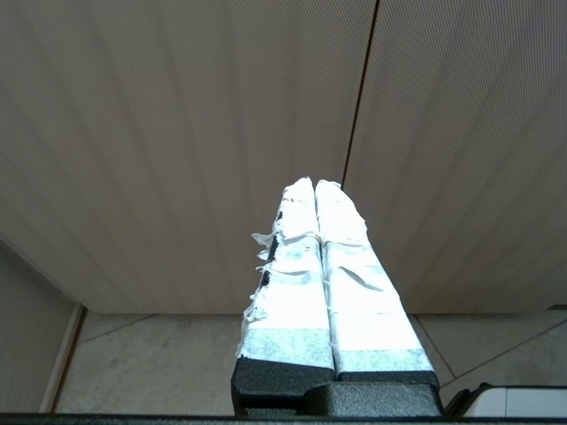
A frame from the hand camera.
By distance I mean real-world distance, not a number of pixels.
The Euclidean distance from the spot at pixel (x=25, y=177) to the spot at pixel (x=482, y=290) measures 65.0 cm.
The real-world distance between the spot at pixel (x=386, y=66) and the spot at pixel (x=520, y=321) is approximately 69.1 cm.
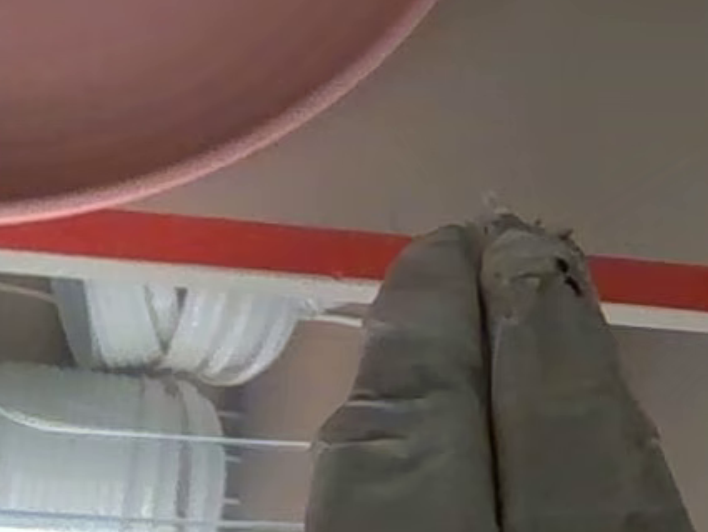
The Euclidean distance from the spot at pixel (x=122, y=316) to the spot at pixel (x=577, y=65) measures 23.2 cm.
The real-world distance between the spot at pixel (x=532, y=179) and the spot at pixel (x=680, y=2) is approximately 5.4 cm.
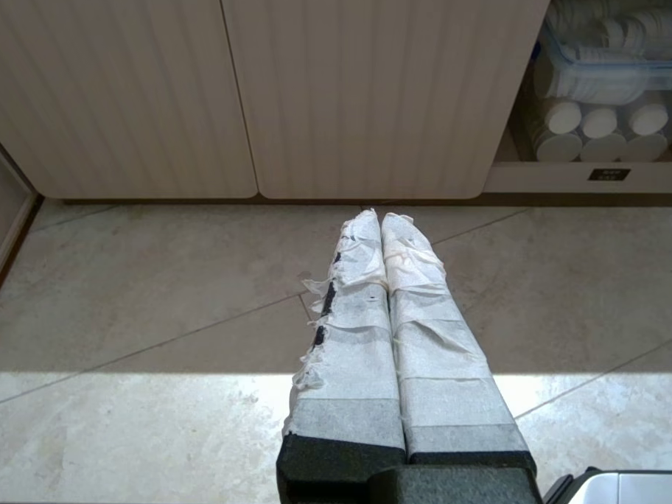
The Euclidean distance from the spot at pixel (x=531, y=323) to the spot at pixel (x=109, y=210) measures 83.2 cm.
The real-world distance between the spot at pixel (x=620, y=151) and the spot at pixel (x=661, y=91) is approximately 12.8 cm.
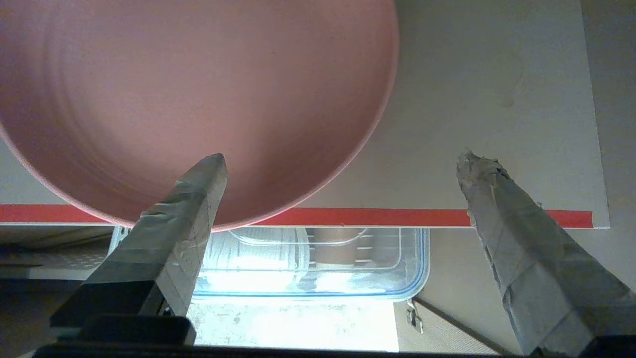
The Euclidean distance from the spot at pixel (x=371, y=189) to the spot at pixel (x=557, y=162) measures 11.1 cm.
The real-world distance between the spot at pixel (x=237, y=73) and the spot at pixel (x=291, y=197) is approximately 8.9 cm.
